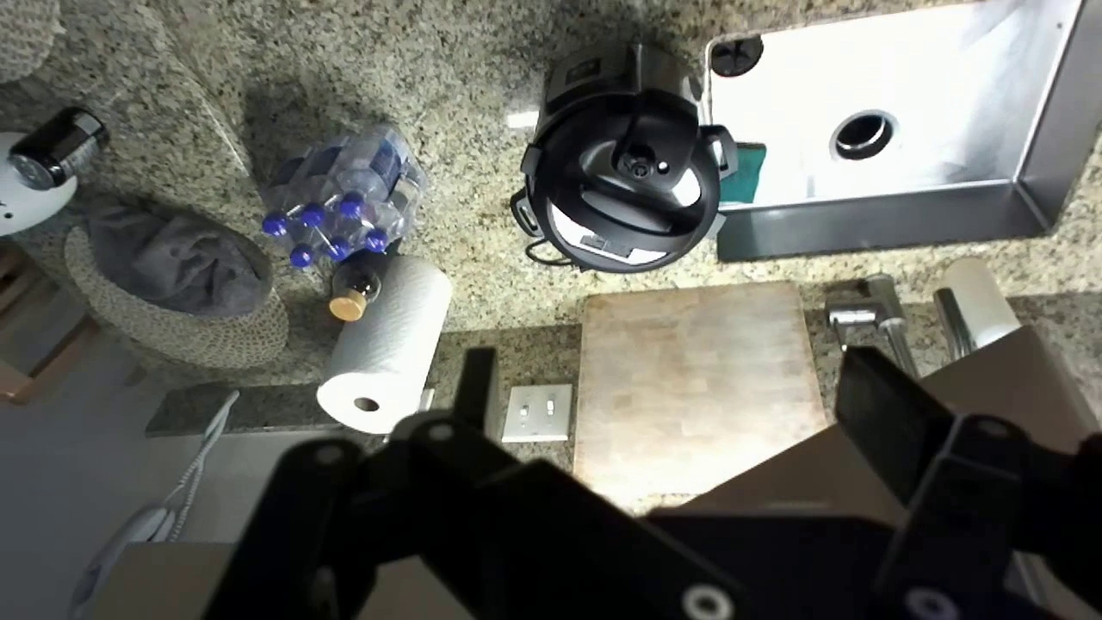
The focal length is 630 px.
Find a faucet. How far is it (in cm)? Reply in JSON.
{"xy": [863, 300], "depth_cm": 107.6}
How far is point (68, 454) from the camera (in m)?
1.313
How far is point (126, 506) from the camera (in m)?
1.184
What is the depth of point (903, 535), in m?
0.081
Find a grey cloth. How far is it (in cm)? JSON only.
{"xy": [170, 255], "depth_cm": 97.1}
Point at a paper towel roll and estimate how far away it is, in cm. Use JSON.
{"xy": [376, 373], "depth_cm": 98.7}
